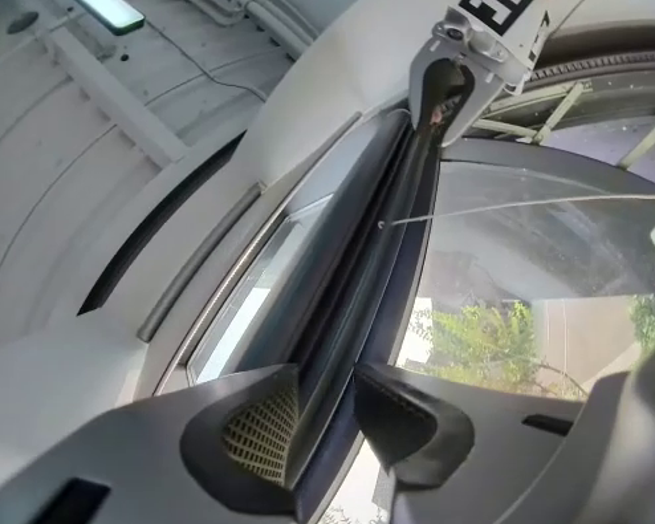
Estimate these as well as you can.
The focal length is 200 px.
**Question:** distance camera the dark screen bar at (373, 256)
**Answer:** 6.8 in

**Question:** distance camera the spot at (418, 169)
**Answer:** 10.0 in

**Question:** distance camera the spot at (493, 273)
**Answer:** 8.0 in

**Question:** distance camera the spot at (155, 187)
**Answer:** 25.7 in

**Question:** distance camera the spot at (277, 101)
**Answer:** 18.7 in

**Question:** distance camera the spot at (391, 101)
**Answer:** 14.6 in

